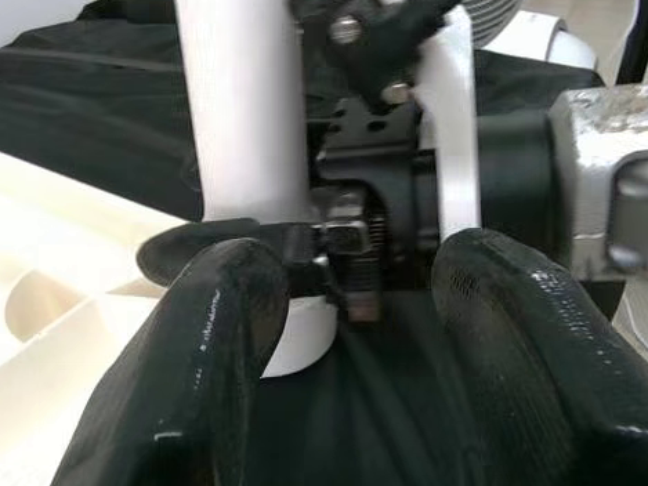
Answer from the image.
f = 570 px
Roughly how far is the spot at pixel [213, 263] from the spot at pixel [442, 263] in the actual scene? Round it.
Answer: 4 cm.
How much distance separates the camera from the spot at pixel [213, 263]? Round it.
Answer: 8 cm.
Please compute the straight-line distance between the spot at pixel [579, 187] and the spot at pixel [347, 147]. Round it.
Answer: 6 cm.
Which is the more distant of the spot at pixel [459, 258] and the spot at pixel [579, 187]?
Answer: The spot at pixel [579, 187].
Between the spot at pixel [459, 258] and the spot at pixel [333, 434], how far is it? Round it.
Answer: 12 cm.
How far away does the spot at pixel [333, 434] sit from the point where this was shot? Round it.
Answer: 19 cm.
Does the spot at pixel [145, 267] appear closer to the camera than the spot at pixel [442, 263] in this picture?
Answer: No.
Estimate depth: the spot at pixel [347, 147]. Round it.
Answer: 17 cm.
